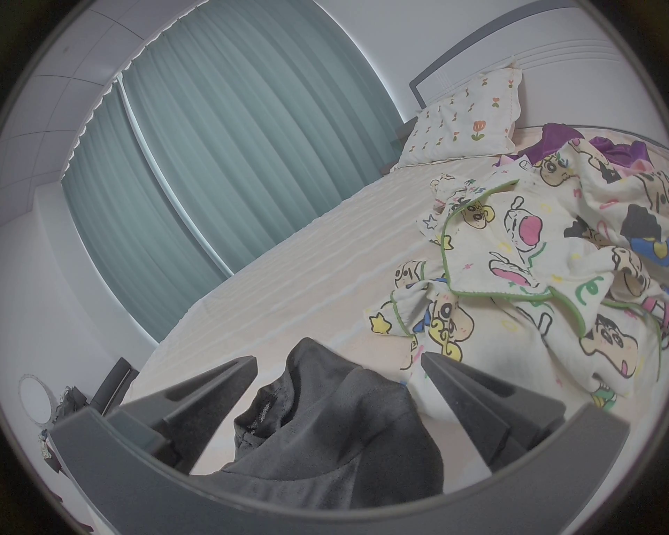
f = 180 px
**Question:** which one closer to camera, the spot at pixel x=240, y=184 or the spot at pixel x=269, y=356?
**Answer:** the spot at pixel x=269, y=356

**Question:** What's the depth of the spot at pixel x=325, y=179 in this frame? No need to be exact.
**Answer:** 1211 mm

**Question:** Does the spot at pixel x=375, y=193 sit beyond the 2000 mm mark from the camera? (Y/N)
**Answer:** N

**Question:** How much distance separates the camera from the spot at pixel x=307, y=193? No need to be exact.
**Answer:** 1236 mm

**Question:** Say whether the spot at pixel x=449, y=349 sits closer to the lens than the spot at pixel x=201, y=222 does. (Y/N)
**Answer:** Y

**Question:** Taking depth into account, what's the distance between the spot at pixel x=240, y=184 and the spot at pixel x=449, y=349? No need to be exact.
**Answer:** 1433 mm

